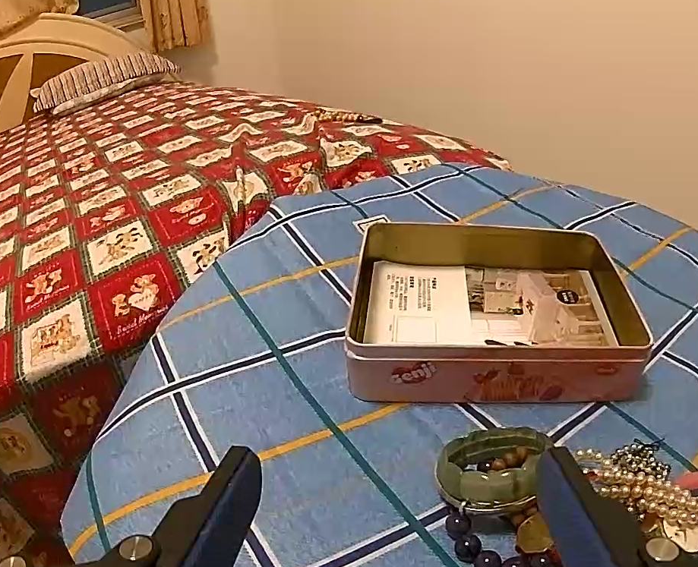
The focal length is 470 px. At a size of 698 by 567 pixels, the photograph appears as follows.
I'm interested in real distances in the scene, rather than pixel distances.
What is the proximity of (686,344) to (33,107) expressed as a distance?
7.014 ft

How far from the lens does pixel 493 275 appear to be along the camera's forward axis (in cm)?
39.0

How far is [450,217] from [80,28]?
6.879ft

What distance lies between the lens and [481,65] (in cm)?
147.1

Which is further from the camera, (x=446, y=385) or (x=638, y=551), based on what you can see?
(x=446, y=385)

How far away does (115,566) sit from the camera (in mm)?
64

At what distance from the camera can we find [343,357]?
32.3cm

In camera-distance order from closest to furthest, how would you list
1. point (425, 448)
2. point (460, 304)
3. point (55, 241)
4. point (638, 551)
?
1. point (638, 551)
2. point (425, 448)
3. point (460, 304)
4. point (55, 241)

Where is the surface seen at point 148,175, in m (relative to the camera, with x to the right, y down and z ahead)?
(-0.320, -0.176, 0.684)

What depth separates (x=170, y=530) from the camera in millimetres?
76

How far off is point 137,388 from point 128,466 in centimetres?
6.8

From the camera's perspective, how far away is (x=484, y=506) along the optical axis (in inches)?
7.80

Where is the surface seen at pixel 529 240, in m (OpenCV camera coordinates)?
(0.152, -0.039, 0.374)

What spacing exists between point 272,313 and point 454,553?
224mm

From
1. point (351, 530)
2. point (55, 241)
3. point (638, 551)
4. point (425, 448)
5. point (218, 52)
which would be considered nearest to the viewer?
point (638, 551)

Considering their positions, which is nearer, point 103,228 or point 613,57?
point 103,228

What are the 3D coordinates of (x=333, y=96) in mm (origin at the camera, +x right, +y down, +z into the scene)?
(-93, -923, 2170)

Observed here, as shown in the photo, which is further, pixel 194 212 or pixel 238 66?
pixel 238 66

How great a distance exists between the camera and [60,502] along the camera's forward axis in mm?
409

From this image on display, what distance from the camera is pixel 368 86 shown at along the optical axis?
1956 millimetres

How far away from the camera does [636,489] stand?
18.9 cm

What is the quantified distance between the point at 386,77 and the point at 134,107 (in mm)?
1035

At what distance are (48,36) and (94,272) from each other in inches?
74.82
